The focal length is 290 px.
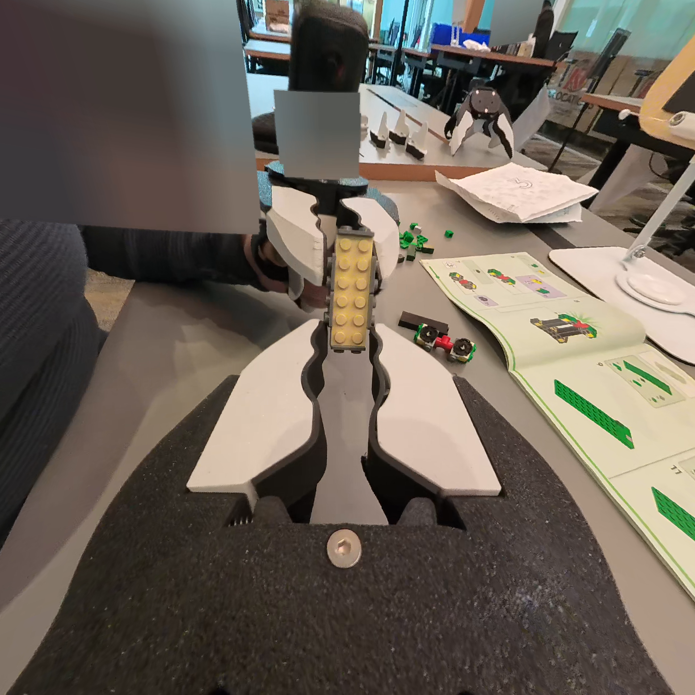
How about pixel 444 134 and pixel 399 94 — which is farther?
pixel 399 94

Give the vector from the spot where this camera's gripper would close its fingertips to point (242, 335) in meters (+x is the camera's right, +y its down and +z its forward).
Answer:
(-0.099, -0.001, 0.132)

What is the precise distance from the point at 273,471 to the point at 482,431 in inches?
2.08

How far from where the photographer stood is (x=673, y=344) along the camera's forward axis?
0.314 meters

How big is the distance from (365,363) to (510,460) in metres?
0.198

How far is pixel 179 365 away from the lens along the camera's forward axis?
0.246 metres

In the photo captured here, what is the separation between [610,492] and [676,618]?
0.063 meters

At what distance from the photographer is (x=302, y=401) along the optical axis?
0.084 meters

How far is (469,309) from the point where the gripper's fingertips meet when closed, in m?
0.222

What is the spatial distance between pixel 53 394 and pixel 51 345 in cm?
3.6

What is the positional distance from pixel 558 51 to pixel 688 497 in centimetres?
403.8

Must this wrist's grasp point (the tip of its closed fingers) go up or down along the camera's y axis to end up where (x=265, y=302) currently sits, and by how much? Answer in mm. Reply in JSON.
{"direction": "up", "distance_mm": 38}

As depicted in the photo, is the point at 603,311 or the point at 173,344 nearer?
the point at 173,344

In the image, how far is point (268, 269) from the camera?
0.792 feet

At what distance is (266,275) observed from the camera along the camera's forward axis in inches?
9.93

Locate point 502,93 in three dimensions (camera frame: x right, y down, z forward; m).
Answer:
(1.442, -2.364, 2.711)

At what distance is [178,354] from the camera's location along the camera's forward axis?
0.833 ft

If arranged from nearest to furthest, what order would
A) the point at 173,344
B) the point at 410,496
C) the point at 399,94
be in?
the point at 410,496 → the point at 173,344 → the point at 399,94

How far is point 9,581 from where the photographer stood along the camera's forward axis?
0.483ft

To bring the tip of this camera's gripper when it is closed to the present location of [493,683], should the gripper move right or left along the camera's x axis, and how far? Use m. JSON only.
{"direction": "right", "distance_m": 0.018}

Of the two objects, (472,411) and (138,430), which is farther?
(138,430)

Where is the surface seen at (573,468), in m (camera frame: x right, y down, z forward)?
(0.166, 0.089, 0.214)

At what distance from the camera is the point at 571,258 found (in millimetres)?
425

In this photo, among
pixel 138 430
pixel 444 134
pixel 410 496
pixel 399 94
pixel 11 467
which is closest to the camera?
pixel 410 496

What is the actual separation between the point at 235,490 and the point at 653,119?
0.569 m

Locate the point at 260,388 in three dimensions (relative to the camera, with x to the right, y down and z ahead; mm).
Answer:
(-26, 12, 88)

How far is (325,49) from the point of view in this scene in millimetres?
170
